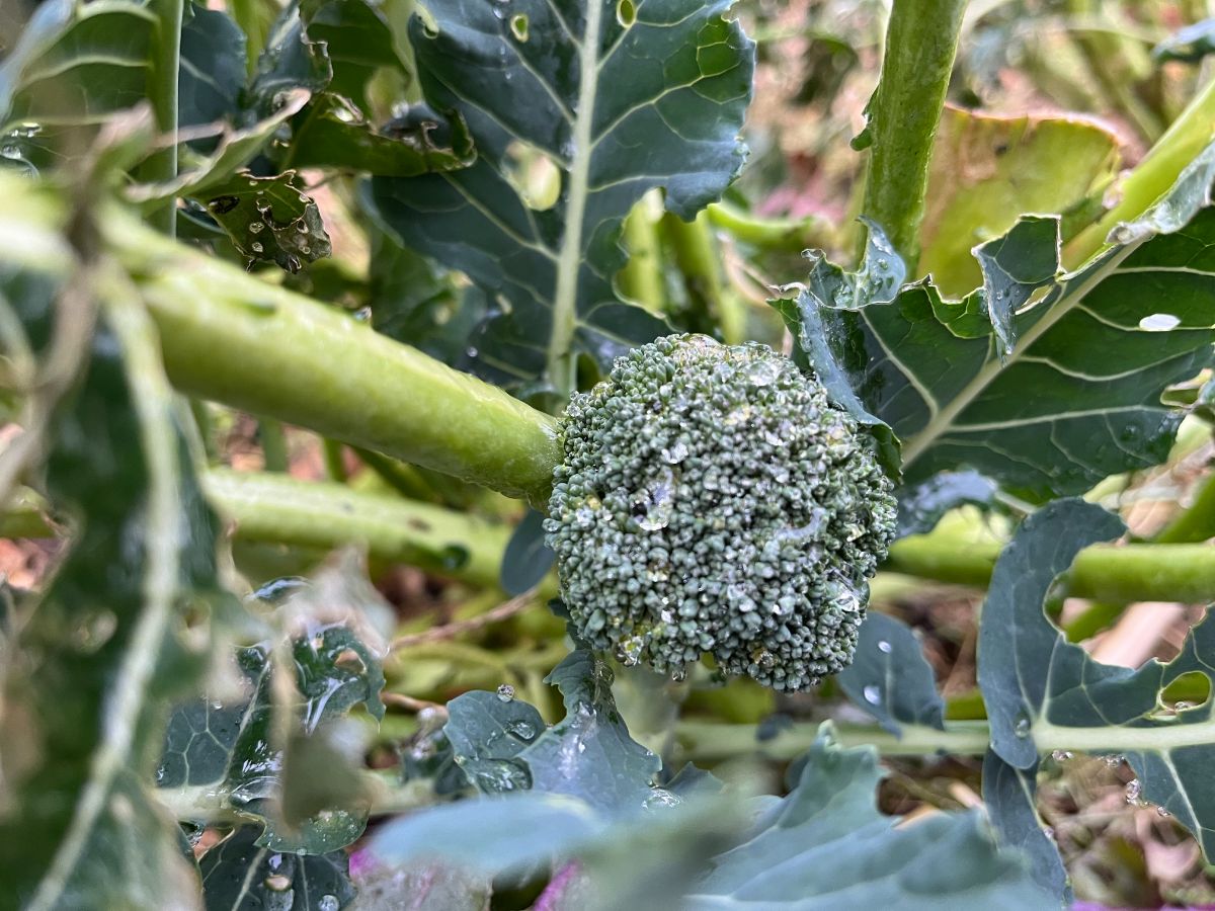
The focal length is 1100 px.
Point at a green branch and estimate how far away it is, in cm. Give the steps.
Position in the image: (328, 371)
Edge pixels: (105, 237), (551, 474)
Apparent size = sqrt((551 - 105)^2 + (474 - 237)^2) = 505 px
Physical size: about 6.6 cm
Depth = focal length * physical size / apparent size = 1100 * 6.6 / 505 = 14.4 cm
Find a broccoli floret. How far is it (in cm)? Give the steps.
Position in the image: (717, 515)
Edge pixels: (602, 382), (845, 666)
Apparent size = sqrt((845 - 602)^2 + (666 - 382)^2) = 374 px
Physical size: about 5.9 cm
Depth = focal length * physical size / apparent size = 1100 * 5.9 / 374 = 17.4 cm
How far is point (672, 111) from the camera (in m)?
0.21
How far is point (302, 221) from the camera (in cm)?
20.4
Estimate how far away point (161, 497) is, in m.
0.13
